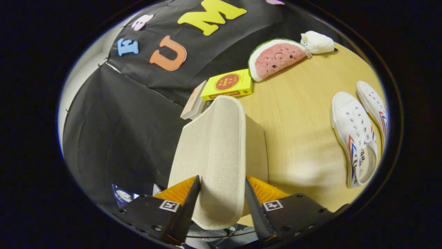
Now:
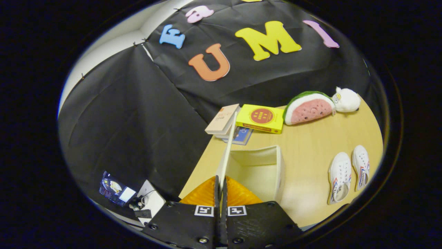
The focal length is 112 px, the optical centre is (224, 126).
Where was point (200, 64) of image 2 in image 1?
[159, 59]
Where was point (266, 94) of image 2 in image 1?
[232, 62]
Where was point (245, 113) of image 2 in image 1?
[210, 85]
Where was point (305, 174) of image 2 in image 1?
[298, 136]
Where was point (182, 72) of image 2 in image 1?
[148, 72]
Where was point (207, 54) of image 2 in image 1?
[162, 48]
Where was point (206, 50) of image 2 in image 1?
[160, 45]
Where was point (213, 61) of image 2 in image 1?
[169, 51]
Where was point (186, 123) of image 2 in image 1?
[170, 117]
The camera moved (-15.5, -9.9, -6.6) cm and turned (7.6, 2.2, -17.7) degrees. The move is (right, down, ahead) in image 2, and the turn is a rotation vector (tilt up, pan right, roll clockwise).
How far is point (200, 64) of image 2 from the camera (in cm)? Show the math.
Match in image 1: (159, 59)
Lens distortion: too large to triangulate
Depth: about 77.4 cm
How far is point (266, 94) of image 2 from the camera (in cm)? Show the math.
Match in image 1: (232, 62)
Lens distortion: too large to triangulate
Depth: about 76.3 cm
